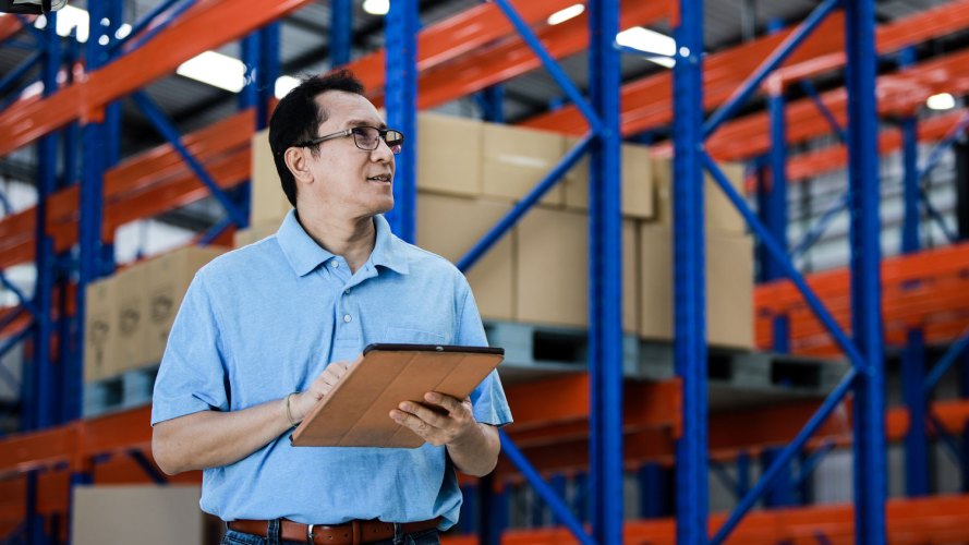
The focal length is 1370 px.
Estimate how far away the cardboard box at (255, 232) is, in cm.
669.1
